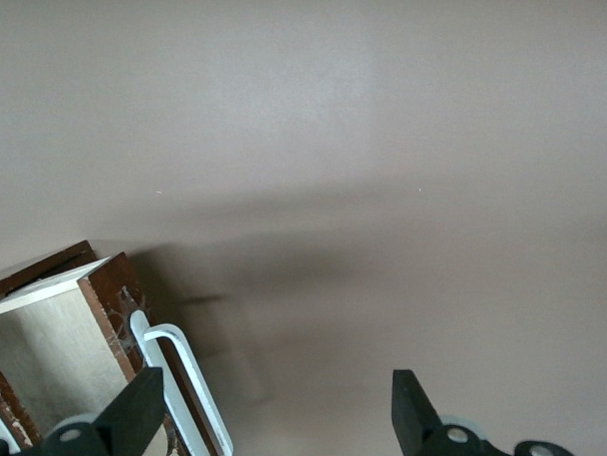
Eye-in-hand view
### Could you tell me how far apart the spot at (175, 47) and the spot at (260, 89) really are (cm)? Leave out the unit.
10.8

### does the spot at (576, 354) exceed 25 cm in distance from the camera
Yes

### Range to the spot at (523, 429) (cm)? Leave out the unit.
60.0

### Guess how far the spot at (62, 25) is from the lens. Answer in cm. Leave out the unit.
44.0

